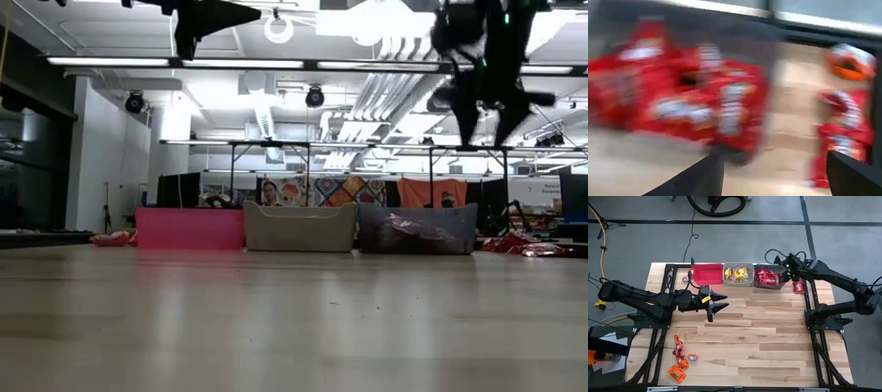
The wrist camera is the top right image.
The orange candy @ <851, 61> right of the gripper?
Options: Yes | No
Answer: Yes
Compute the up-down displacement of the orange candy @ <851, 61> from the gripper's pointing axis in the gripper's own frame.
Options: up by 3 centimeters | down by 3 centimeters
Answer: up by 3 centimeters
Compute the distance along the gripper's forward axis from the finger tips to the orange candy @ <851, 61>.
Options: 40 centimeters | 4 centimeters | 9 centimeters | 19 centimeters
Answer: 19 centimeters
